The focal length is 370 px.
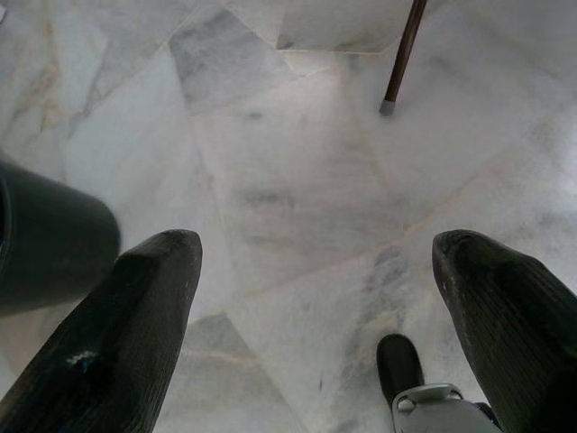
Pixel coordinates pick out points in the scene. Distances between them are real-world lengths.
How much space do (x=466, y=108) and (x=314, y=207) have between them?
0.334 meters

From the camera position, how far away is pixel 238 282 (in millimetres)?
694

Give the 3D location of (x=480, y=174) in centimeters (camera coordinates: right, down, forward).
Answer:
(33.4, -7.3, 64.7)

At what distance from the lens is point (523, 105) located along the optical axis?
2.135 ft

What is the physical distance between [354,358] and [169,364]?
2.007ft

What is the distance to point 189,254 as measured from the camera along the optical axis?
92 mm

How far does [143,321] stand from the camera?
0.207 feet

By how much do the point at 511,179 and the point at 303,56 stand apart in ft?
1.515

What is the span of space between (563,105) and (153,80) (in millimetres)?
816

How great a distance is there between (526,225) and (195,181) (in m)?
0.621

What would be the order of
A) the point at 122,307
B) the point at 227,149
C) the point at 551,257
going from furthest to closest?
the point at 227,149, the point at 551,257, the point at 122,307

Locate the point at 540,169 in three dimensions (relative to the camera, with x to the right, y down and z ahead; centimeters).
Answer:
(43.1, -8.1, 63.1)

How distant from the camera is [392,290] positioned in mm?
639

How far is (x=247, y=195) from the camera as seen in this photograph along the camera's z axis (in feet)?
2.365

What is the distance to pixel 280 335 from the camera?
2.180 ft

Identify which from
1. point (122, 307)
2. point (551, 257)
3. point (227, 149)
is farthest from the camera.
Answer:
point (227, 149)

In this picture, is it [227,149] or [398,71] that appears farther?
[227,149]

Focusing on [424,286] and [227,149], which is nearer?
[424,286]

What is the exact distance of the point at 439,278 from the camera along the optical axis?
100 millimetres

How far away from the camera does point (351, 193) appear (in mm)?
684

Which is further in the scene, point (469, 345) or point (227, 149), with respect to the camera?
point (227, 149)

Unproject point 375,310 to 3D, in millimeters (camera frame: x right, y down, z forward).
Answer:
(145, 167, 639)

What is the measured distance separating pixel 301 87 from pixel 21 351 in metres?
0.834
